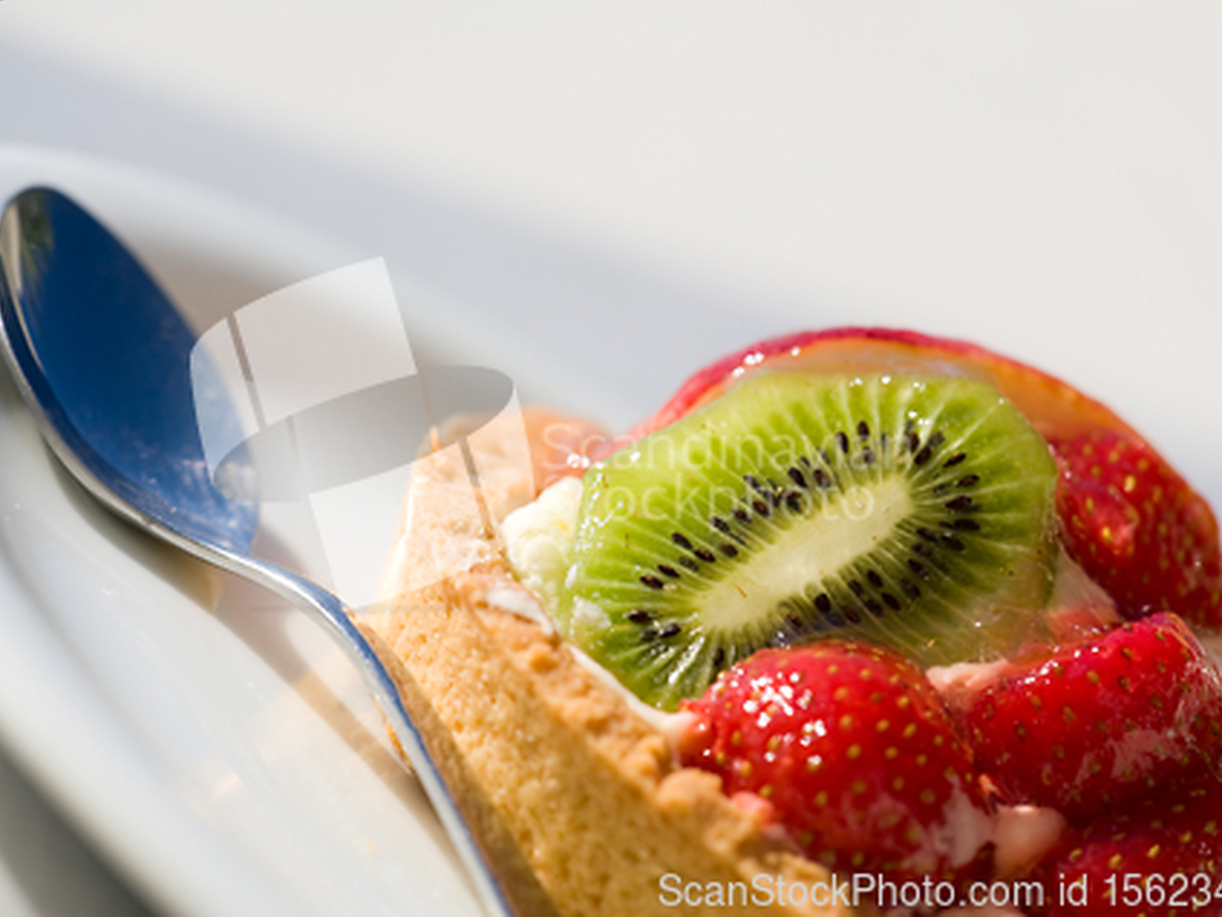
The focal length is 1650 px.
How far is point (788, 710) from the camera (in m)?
0.131
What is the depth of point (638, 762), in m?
0.134
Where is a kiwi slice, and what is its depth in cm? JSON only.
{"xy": [814, 529], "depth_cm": 14.3}
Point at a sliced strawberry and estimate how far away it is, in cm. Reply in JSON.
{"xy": [845, 759], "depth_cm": 12.8}
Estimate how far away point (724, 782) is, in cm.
13.3
